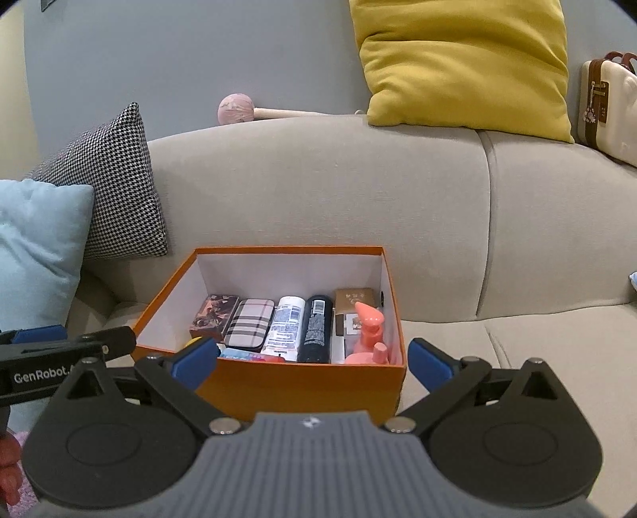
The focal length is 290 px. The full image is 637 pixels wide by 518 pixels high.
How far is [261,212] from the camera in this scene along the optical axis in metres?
0.436

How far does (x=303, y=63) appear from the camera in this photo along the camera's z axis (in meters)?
0.476

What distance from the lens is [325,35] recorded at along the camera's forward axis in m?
0.437

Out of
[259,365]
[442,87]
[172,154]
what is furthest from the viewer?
[172,154]

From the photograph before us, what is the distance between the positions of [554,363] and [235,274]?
0.539m

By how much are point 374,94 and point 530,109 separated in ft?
0.913

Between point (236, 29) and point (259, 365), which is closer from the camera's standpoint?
point (259, 365)

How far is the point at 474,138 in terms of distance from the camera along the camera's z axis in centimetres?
38.8

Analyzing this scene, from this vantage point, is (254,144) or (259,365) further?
(254,144)

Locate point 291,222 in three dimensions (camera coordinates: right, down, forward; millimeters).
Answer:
(-33, -72, 434)

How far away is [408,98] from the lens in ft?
1.197

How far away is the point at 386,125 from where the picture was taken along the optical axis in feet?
1.325

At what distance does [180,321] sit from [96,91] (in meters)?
0.695

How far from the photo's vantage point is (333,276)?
43.8 cm

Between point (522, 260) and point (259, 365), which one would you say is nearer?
point (259, 365)

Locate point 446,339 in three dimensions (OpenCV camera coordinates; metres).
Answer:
(0.205, 0.106, 0.413)

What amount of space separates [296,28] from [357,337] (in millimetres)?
574

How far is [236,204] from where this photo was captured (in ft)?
1.436

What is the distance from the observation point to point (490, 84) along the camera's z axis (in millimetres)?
325

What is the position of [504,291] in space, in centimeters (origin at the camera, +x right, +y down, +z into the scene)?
(32.8, 3.6, 42.9)

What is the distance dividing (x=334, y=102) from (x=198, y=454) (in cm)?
60.2

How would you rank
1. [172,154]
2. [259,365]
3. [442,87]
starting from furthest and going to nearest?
1. [172,154]
2. [442,87]
3. [259,365]

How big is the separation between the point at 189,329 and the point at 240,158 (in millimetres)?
277
